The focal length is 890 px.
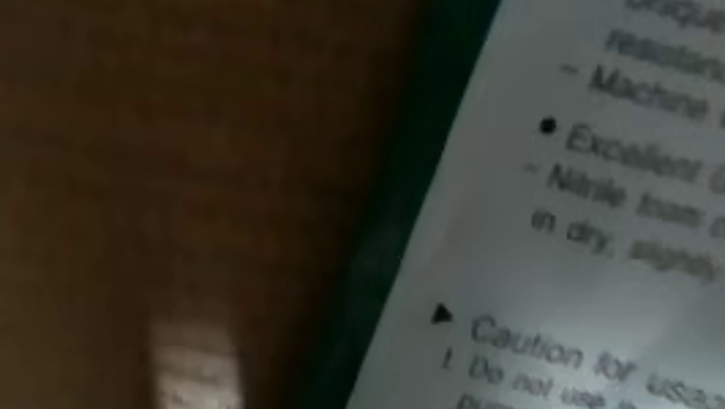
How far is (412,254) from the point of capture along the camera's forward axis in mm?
89

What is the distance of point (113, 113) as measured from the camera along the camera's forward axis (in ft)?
0.265

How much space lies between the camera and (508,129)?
0.087 m

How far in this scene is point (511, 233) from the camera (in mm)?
89

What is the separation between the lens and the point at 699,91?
88mm

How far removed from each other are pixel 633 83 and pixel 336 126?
2.7 centimetres

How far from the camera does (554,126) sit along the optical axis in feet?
0.286

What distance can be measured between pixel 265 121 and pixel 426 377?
0.031m

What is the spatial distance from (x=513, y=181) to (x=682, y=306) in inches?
0.87

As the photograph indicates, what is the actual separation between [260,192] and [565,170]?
1.13 inches

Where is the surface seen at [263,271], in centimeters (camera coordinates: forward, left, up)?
(8.7, 1.0, -0.7)

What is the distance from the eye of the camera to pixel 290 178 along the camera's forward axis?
0.085m

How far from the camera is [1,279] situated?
84 mm

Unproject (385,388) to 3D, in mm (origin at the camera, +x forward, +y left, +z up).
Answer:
(93, -2, -19)

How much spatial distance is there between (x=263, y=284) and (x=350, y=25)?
0.026 metres

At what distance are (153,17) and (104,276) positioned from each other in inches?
1.01

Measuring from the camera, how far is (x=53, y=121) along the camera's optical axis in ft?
0.263

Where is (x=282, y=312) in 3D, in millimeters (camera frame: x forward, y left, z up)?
(89, 8, -11)
